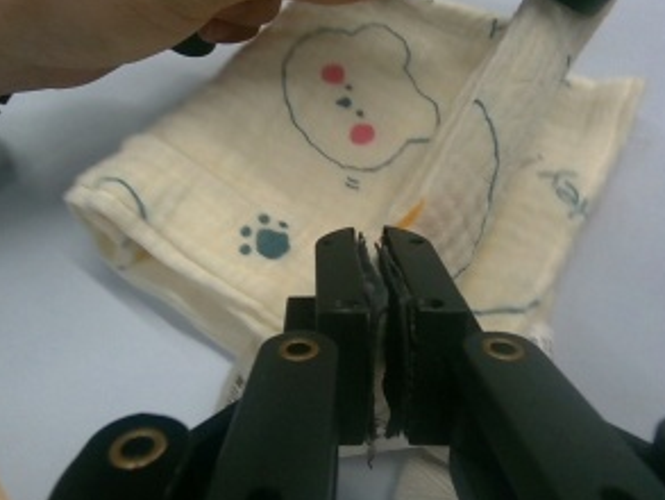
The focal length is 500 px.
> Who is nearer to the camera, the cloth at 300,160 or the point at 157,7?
The point at 157,7 is closer to the camera.
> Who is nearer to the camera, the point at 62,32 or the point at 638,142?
The point at 62,32 is closer to the camera.
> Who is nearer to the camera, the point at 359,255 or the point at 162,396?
The point at 359,255 is closer to the camera.
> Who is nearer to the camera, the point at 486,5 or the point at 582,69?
The point at 582,69 is closer to the camera.
